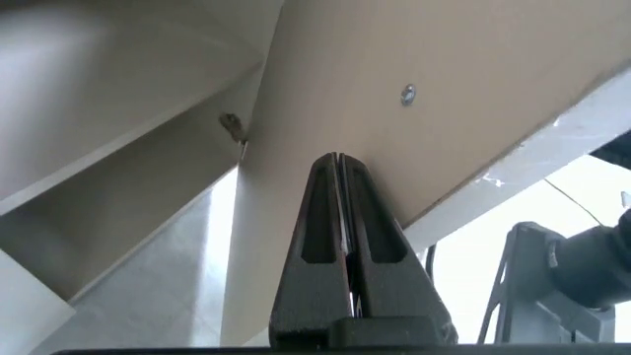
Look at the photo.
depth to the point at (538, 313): 34.4 centimeters.
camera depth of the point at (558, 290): 36.1 centimeters.
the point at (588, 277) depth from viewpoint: 34.3 centimeters.
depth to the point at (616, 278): 32.6 centimeters.
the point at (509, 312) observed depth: 34.0 centimeters.
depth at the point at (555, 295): 35.7 centimeters.
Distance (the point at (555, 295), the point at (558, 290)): 0.8 centimeters.
